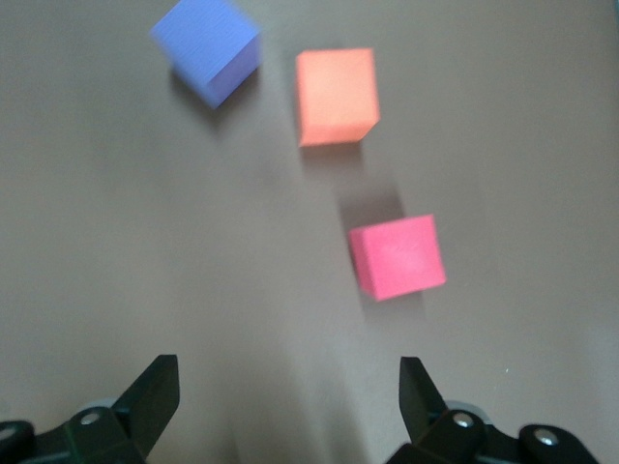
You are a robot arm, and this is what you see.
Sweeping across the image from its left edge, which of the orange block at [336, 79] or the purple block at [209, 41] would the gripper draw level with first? the purple block
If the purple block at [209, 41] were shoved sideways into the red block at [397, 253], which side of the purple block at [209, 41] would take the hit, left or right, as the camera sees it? right
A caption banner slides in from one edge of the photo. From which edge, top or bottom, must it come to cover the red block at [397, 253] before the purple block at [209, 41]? bottom
